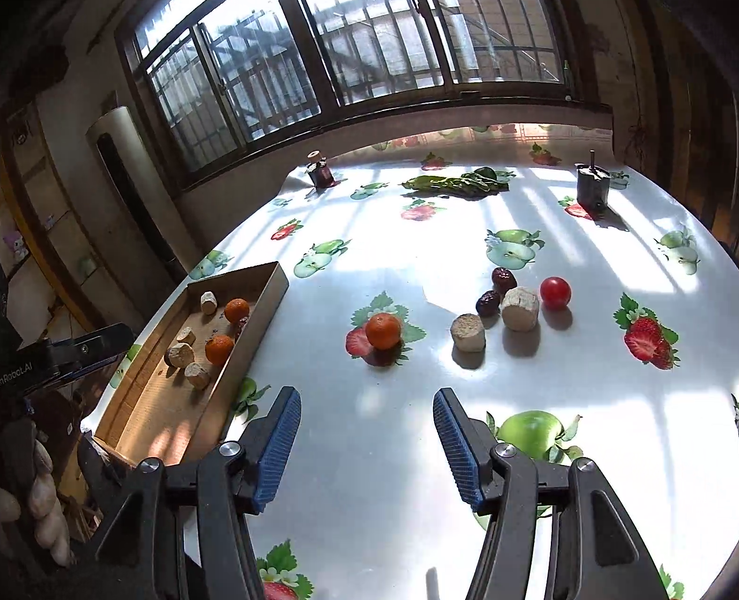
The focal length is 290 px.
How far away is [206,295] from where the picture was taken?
0.383m

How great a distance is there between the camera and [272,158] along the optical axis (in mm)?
1405

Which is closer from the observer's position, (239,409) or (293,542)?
(293,542)

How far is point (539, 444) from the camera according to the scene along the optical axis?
15.2 cm

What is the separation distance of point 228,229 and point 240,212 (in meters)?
0.202

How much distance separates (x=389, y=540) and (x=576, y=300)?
260mm

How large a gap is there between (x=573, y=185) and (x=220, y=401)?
624 mm

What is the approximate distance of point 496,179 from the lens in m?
0.470

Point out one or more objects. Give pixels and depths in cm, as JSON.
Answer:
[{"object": "tablecloth", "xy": [417, 485], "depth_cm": 15.8}]

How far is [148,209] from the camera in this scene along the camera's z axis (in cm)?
142.5

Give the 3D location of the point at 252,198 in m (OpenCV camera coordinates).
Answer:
(-0.718, -0.638, 1.608)

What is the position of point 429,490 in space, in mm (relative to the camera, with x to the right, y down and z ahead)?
(39, 121, 153)

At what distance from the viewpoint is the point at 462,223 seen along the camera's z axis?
1.258ft

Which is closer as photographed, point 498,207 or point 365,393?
point 365,393

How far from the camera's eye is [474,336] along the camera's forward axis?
21.5 cm

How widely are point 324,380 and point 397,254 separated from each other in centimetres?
19.0

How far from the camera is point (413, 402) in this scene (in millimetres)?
208

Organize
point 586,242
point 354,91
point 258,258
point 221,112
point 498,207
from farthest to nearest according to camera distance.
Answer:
point 221,112
point 354,91
point 258,258
point 498,207
point 586,242
